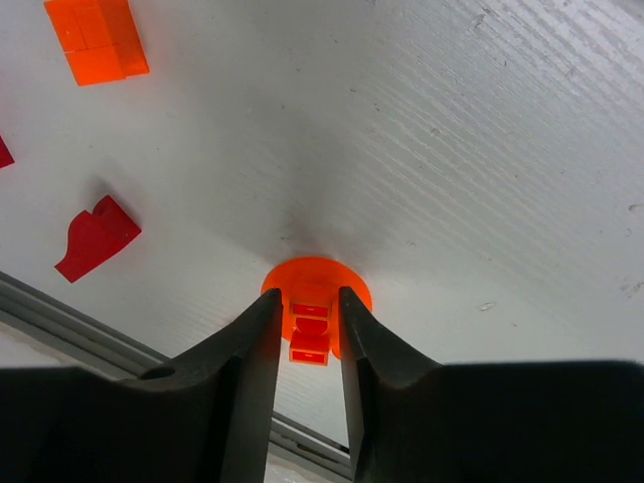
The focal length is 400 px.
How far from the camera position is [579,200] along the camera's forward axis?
0.13 m

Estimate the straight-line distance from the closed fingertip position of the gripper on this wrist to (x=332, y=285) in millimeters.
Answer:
10

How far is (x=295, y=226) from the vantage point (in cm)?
15.2

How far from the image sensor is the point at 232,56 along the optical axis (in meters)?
0.12

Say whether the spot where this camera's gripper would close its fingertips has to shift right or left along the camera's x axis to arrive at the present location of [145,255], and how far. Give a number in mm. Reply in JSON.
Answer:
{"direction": "left", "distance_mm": 70}

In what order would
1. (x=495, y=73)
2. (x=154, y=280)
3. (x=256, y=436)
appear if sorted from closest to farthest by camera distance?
(x=256, y=436), (x=495, y=73), (x=154, y=280)

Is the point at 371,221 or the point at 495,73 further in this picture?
the point at 371,221

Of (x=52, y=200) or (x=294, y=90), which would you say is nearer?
(x=294, y=90)

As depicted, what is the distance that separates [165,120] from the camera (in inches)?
5.38

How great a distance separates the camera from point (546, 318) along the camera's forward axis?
159 millimetres

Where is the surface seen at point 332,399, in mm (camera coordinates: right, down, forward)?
(4, 78, 199)

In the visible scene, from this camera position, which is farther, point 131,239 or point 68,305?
point 68,305

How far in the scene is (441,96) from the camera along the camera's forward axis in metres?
0.12

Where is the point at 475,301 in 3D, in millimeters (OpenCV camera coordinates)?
(61, 23, 159)

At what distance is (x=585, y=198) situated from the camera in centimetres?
13.3

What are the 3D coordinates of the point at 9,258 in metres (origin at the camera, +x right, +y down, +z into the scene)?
(-0.142, 0.006, 0.177)

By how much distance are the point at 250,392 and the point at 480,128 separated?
0.339 feet

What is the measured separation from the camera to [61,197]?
15.8 cm

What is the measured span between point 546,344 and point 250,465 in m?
0.14

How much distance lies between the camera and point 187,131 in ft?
0.45

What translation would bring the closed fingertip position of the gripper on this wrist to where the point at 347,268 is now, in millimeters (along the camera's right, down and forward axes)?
(15, -10, 9)

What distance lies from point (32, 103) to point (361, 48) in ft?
0.38

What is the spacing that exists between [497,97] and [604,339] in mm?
111

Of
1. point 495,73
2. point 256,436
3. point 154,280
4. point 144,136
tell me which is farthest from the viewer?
point 154,280

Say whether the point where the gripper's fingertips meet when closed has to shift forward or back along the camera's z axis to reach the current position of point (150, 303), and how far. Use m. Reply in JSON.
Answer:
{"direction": "forward", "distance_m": 0.032}

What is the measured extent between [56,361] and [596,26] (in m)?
0.27

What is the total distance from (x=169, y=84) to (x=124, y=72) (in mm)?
14
